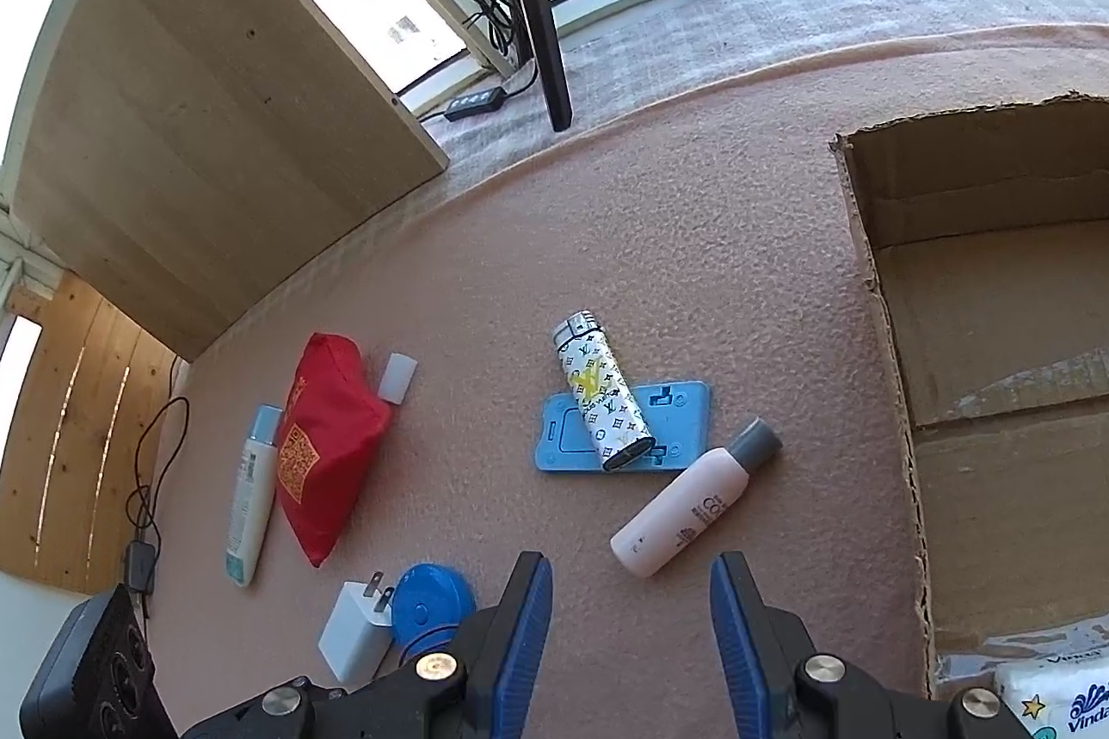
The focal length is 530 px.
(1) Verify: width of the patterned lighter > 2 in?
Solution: no
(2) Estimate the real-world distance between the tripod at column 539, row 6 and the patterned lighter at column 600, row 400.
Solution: 10.7 in
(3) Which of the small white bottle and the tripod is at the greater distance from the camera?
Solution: the tripod
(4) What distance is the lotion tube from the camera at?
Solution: 12.7 in
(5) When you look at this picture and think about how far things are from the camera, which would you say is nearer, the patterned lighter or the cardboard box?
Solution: the cardboard box
